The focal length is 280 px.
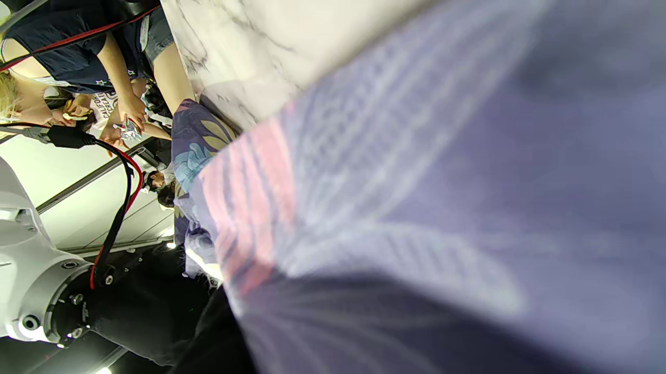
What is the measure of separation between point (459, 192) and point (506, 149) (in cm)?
1.2

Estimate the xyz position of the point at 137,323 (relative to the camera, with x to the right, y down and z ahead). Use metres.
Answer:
(-0.169, 0.112, 0.252)

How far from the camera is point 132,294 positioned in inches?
10.10

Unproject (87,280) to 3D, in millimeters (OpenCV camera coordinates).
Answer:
(-219, 76, 257)

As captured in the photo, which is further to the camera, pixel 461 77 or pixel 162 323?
pixel 162 323

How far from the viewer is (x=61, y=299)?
23.7 cm

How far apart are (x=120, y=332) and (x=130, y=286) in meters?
0.040

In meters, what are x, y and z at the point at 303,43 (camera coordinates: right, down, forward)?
(-0.008, -0.054, 0.099)

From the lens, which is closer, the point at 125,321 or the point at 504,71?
the point at 504,71

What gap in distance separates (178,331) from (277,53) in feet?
0.835

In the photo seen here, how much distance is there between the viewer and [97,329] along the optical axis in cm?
25.3

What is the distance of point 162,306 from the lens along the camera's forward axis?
257 millimetres

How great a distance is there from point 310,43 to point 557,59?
0.075 m

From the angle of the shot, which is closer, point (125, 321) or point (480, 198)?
point (480, 198)

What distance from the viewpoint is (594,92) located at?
0.130 ft

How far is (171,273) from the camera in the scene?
275 mm

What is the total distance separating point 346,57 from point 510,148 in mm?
54

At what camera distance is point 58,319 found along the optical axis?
0.236 metres

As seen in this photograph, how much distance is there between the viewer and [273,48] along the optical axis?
4.58 inches

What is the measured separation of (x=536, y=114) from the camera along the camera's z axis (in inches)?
1.80
